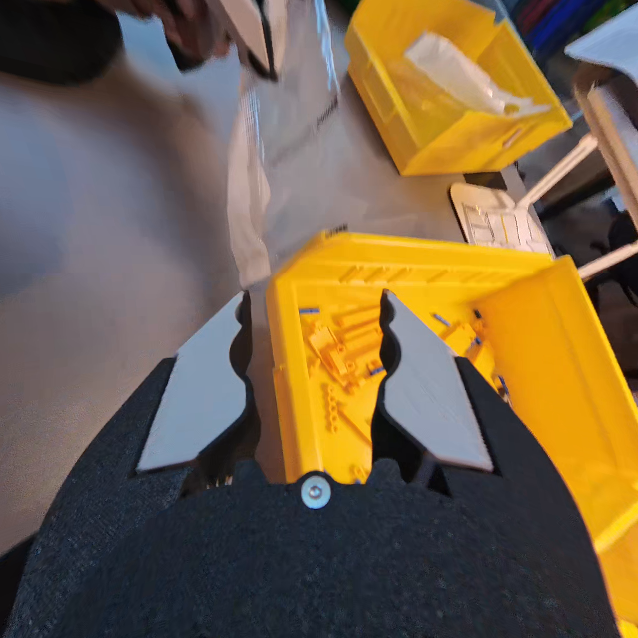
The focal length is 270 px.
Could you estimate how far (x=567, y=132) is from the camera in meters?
2.957

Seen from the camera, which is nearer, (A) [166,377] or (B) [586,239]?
(A) [166,377]

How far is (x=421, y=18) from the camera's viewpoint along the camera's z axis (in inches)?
14.61

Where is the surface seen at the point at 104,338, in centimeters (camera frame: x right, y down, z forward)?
(-14.5, 1.3, 18.2)

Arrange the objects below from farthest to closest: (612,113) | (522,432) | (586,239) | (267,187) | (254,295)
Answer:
(586,239) → (612,113) → (254,295) → (267,187) → (522,432)

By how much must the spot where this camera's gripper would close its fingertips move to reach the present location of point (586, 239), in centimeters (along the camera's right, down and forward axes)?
(226.6, -65.6, 211.1)

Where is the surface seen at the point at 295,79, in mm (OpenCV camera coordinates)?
(-12, -125, 140)

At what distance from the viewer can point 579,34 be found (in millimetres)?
3498

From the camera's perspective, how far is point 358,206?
12.50 inches

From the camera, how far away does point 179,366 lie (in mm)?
86

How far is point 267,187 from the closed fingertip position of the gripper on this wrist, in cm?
8.1

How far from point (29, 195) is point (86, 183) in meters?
0.035

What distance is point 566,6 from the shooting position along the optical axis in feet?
10.079

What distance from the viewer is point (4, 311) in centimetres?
16.5

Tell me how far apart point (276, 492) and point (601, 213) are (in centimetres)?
386.8

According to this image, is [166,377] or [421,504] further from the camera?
[166,377]

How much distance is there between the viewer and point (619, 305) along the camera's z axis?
206.1 centimetres

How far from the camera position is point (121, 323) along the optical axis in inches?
7.39

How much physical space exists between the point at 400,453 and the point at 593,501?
10.28 inches

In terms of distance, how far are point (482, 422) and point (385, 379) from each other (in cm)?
2.7

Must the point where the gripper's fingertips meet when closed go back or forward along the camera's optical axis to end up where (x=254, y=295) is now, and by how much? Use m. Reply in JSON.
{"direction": "forward", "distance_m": 0.080}

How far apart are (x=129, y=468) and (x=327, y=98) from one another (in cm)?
16.0

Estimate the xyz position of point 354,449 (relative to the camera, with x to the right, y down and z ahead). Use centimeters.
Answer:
(3.0, 10.9, 22.3)

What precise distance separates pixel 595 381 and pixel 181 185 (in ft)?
1.371

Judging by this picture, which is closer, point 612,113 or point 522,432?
point 522,432

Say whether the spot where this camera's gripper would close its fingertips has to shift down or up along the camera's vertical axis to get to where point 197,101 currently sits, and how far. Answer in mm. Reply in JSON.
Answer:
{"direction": "up", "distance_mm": 206}

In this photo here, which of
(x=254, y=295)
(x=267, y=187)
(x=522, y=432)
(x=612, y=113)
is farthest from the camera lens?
(x=612, y=113)
